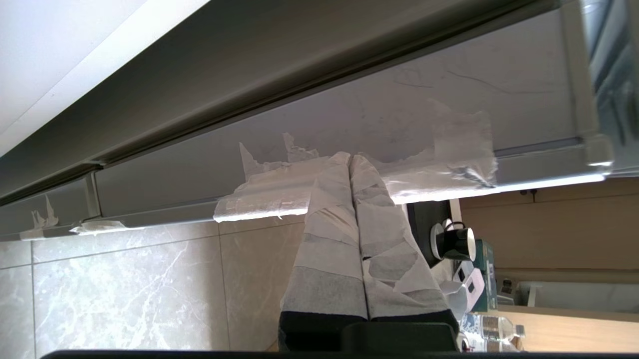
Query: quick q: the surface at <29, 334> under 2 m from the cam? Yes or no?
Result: Yes
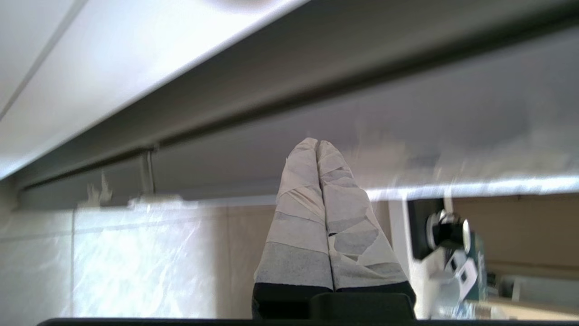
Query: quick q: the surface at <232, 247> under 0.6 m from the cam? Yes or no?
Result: No
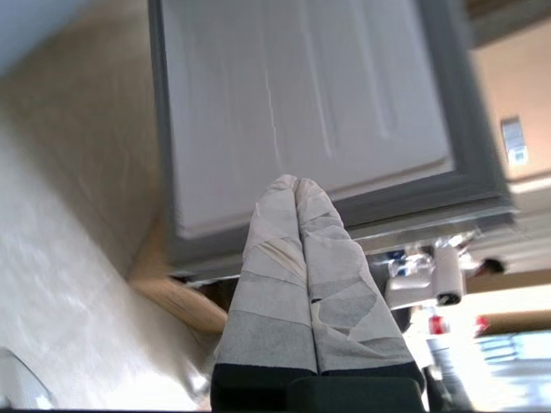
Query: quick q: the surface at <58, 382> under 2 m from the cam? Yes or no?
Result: Yes
